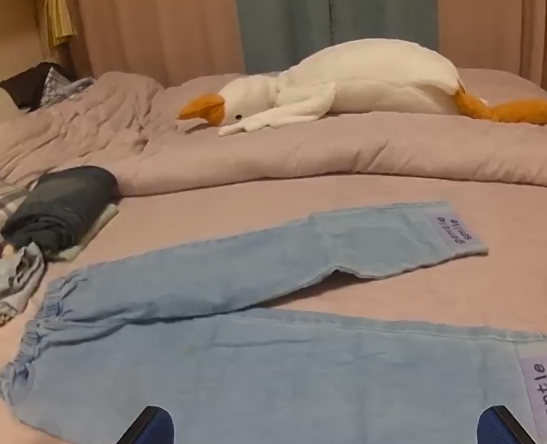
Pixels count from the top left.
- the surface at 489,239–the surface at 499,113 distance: 0.423 meters.
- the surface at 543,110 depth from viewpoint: 0.616 meters.
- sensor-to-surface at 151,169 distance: 0.723 meters.
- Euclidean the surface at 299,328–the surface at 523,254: 0.294 meters.
